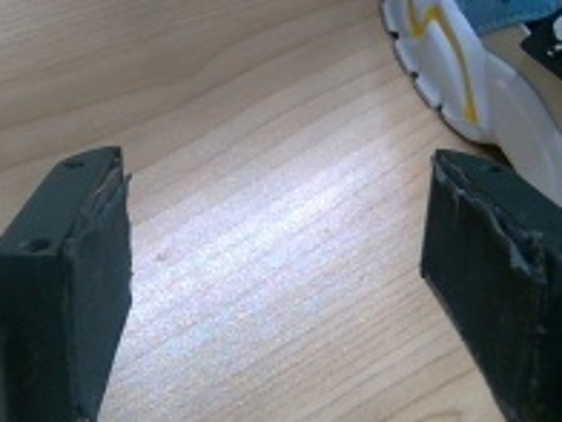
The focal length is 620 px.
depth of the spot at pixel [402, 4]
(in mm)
The z-distance from the camera to the spot at pixel [402, 4] is 222 millimeters.
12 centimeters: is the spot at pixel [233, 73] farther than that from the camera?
yes
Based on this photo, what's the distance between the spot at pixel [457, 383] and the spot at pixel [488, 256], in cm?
The distance separating the spot at pixel [457, 383] and the spot at pixel [488, 256] is roughly 8.4 centimeters.
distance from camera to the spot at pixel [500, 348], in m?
From the lens, the spot at pixel [500, 348] is about 0.092 meters away.
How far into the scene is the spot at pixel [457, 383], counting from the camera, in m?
Measured from the camera, the spot at pixel [457, 383] is 0.167 meters away.
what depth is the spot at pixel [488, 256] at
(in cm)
The spot at pixel [488, 256] is at a depth of 9.3 centimeters.
